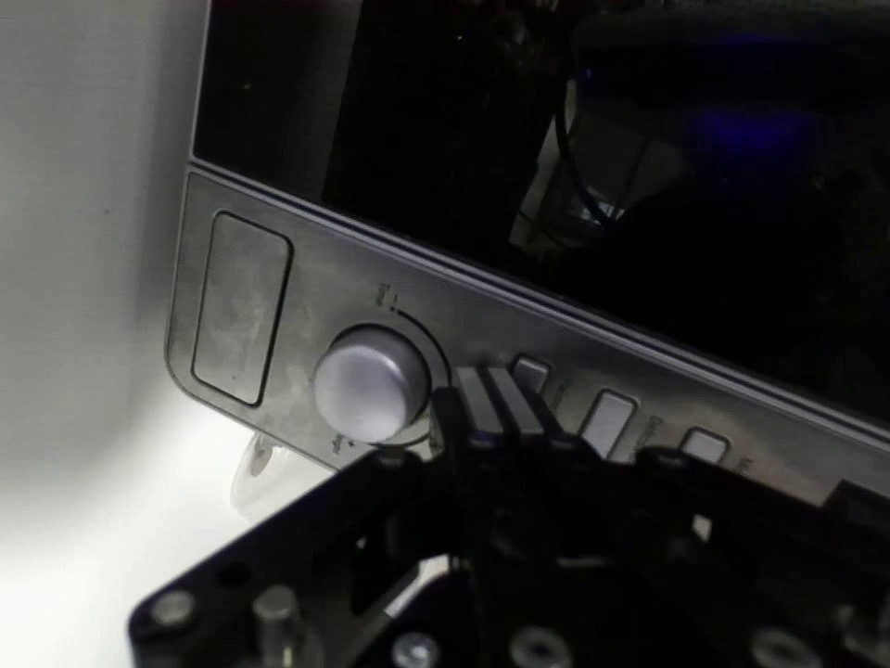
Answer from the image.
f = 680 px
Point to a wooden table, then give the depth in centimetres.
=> No wooden table in view, so I can't say.
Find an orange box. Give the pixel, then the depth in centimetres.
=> I don't see the orange box anywhere in the frame.
